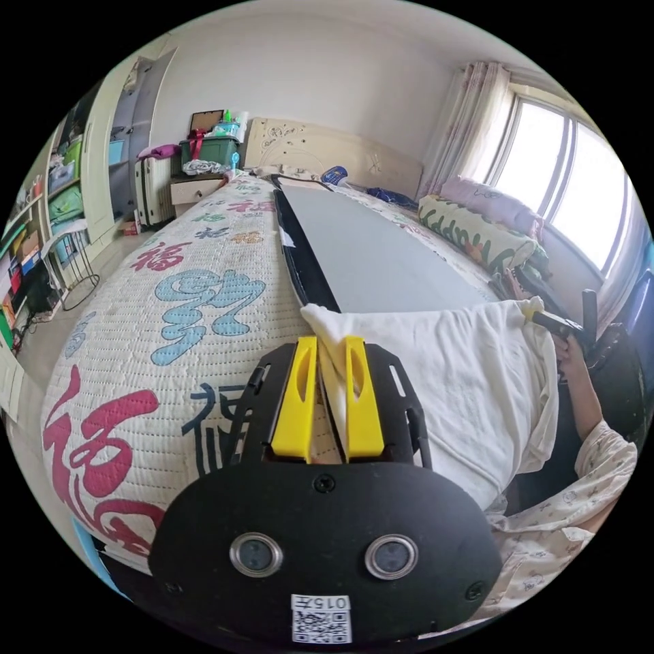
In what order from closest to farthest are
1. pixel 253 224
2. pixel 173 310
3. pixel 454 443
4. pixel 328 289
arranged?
pixel 454 443 → pixel 173 310 → pixel 328 289 → pixel 253 224

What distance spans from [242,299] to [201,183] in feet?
5.70

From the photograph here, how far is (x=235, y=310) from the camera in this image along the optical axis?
8.98 inches

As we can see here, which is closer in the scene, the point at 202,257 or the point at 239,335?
the point at 239,335

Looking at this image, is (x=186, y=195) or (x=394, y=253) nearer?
(x=394, y=253)

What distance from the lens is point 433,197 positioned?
1221mm

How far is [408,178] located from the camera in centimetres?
189.4

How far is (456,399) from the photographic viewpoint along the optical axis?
0.593 ft

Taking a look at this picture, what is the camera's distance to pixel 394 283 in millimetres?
333

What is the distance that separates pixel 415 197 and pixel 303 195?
2.10 m

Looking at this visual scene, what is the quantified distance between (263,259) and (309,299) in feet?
0.47

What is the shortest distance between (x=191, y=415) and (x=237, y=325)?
117 mm

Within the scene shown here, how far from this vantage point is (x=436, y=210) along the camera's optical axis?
1.16 m

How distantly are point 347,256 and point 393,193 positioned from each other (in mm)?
2129

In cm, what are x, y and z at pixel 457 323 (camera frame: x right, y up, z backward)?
(20.6, 1.3, -27.1)

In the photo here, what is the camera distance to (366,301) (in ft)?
0.89

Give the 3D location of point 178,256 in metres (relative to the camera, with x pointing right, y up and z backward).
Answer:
(-0.292, 0.145, -0.281)

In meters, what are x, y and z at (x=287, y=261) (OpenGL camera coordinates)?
(-0.075, 0.121, -0.314)

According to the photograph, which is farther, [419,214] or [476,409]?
[419,214]

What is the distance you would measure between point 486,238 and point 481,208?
0.33 m

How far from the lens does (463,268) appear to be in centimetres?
65.2

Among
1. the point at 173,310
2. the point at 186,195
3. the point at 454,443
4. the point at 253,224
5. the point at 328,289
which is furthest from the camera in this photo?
the point at 186,195

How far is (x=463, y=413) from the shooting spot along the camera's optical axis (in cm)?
17.0
